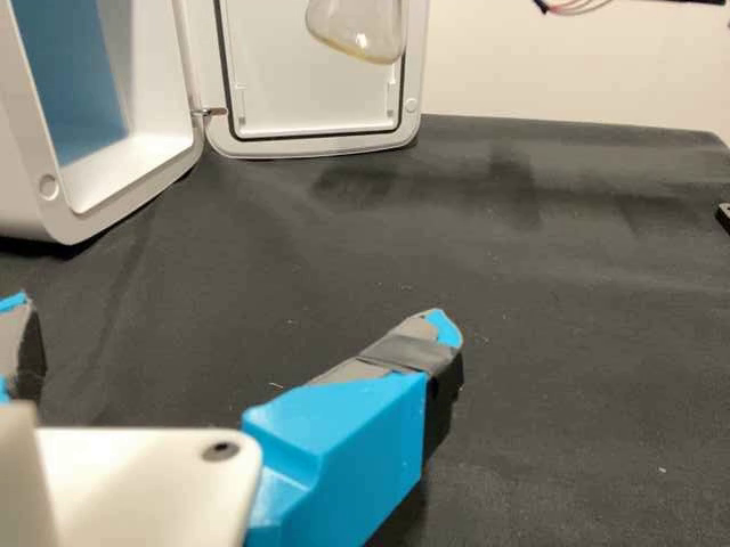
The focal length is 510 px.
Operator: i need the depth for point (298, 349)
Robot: Roughly 30.0 cm from the viewpoint.
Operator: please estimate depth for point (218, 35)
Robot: 52.7 cm or so.
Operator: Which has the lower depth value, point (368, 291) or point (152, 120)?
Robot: Going with point (368, 291).
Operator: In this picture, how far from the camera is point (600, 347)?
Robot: 30.6 cm, roughly.
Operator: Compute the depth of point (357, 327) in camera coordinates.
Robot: 32.0 cm, roughly.
